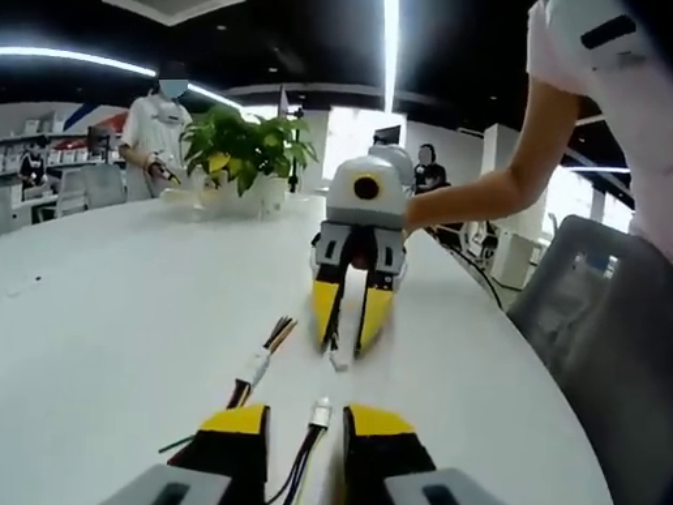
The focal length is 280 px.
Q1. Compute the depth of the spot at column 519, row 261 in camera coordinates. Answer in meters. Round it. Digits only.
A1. 3.5

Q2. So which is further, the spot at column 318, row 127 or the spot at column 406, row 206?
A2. spot at column 318, row 127

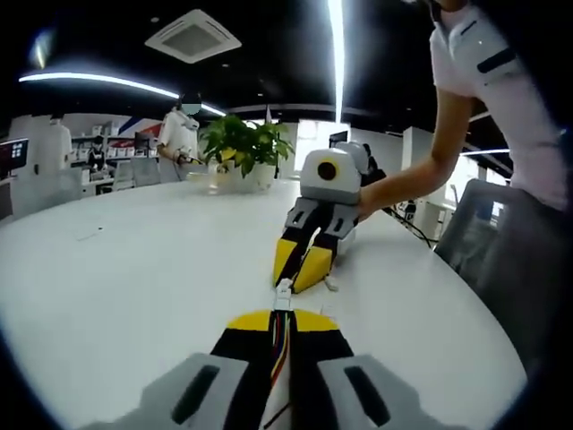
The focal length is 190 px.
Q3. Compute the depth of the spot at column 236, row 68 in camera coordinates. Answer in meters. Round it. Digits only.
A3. 2.8

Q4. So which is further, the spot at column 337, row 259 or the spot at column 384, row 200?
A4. spot at column 384, row 200

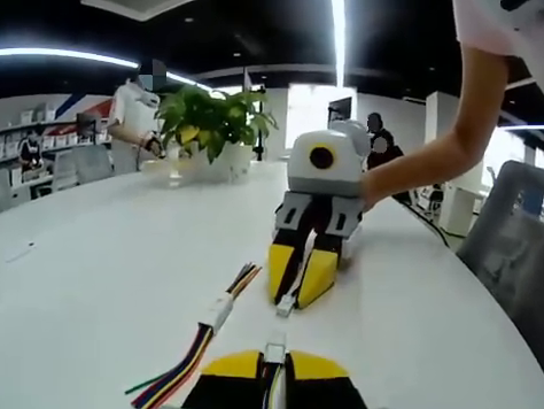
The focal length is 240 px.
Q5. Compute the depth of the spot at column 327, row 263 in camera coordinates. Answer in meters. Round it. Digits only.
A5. 0.2

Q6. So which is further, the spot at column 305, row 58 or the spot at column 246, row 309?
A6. spot at column 305, row 58

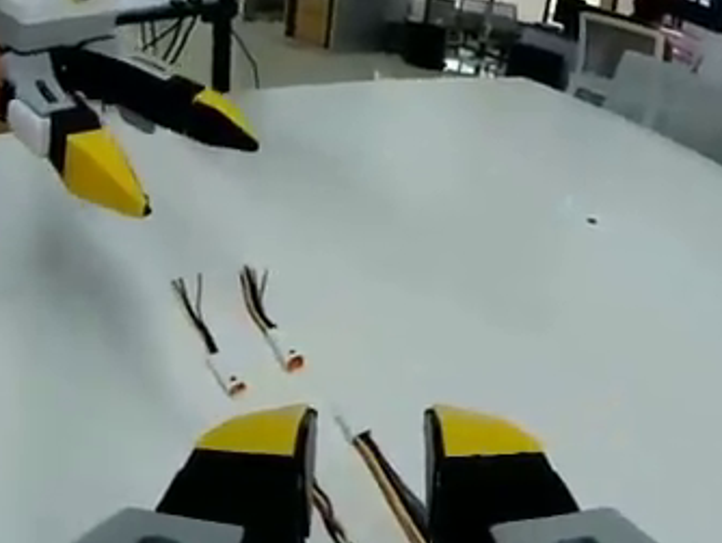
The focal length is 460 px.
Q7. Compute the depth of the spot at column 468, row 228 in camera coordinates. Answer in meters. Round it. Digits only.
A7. 0.4

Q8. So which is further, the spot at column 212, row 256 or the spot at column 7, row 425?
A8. spot at column 212, row 256

